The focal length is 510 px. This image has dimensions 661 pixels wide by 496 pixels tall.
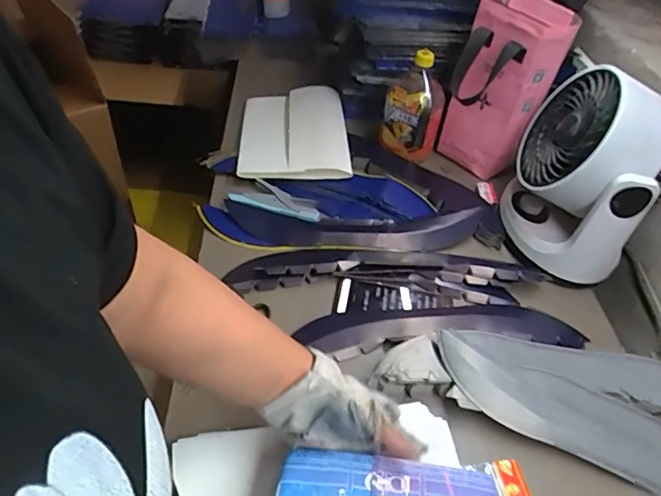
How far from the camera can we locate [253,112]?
1046 millimetres

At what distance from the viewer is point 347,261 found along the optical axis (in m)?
0.75

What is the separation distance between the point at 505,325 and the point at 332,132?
19.58 inches

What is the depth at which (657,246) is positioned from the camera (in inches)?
31.40

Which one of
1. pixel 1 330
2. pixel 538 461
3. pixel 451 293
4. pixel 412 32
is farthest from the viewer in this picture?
pixel 412 32

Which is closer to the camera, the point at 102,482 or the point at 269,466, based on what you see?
the point at 102,482

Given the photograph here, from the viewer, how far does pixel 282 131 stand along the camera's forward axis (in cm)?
99.0

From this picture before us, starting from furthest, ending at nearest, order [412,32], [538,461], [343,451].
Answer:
[412,32], [538,461], [343,451]

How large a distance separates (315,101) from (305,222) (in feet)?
1.23

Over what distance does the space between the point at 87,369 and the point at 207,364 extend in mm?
238

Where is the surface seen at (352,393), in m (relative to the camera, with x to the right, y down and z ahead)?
(0.022, 0.144, 0.499)

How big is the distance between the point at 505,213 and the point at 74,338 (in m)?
0.78

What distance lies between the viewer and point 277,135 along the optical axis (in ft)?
3.23

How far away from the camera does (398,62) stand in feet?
3.02

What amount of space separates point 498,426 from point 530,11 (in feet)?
2.21

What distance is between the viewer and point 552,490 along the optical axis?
573 mm

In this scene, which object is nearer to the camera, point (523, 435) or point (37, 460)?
point (37, 460)

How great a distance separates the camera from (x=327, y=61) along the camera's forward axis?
44.62 inches

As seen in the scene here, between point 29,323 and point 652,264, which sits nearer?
point 29,323

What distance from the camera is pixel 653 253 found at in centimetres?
80.8

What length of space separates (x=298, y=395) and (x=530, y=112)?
0.68m

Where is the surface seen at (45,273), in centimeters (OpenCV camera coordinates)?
(-10.0, 0.9, 17.8)

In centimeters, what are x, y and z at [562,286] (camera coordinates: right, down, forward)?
(36.0, 5.9, 78.5)
